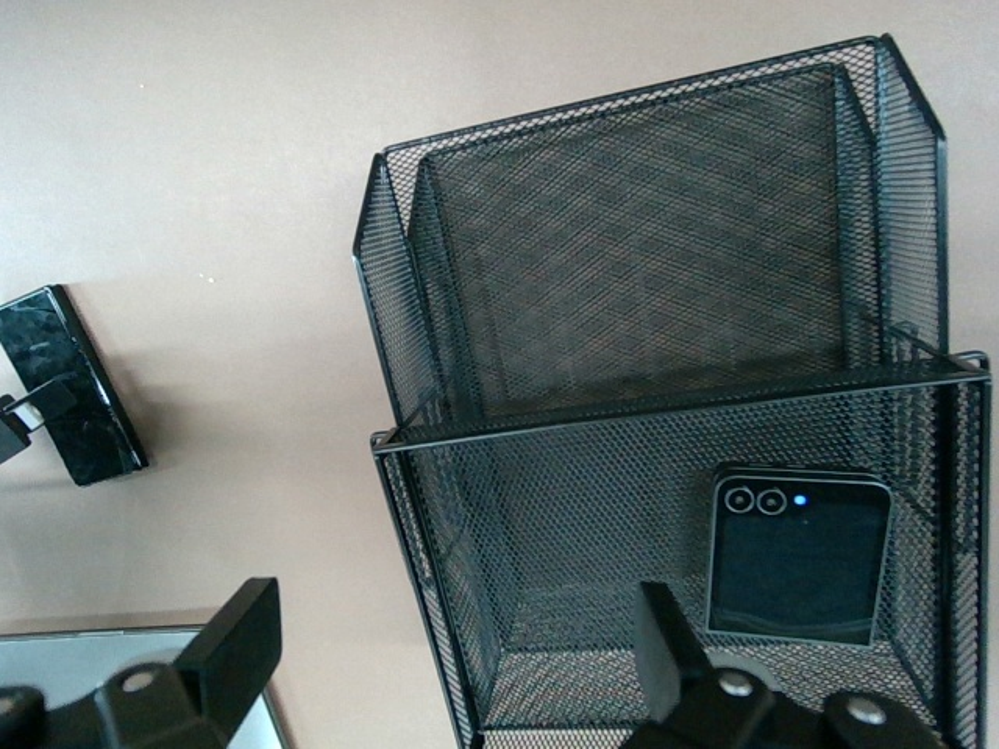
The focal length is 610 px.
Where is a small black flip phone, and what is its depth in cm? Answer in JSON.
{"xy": [798, 556], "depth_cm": 26.3}
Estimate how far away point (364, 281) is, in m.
0.276
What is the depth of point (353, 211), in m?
0.402
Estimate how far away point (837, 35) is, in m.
0.325
